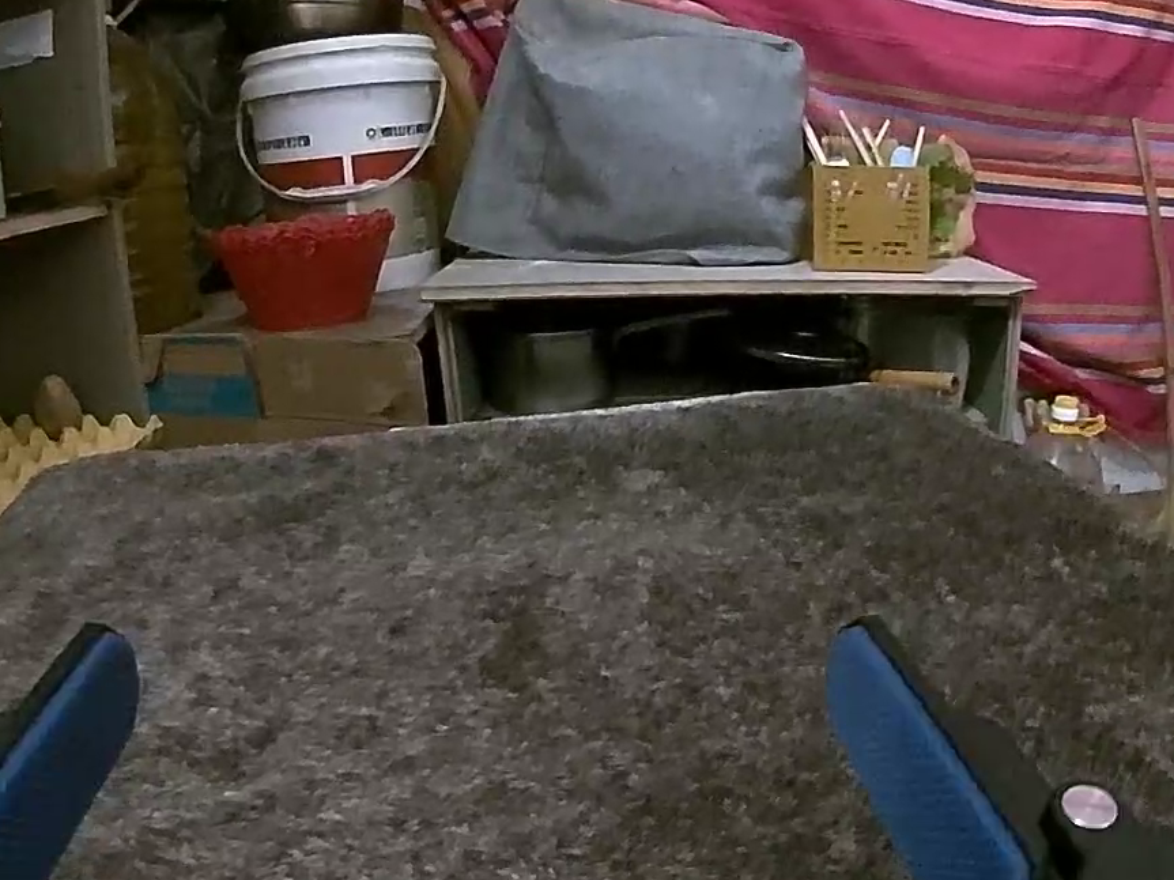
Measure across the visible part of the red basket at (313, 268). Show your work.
True size ≈ 18.5 cm
Edge pixels: (233, 280), (383, 263)
Apparent size = √((383 - 233)² + (280 - 263)²) = 151 px
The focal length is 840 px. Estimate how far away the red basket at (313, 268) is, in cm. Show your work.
Depth = focal length × true size / apparent size = 840 × 18.5 / 151 = 102.9 cm
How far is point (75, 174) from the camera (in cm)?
87.2
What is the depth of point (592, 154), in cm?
105.2
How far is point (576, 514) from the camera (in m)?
0.507
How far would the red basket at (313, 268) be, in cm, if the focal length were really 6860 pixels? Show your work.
Depth = focal length × true size / apparent size = 6860 × 18.5 / 151 = 840.5 cm
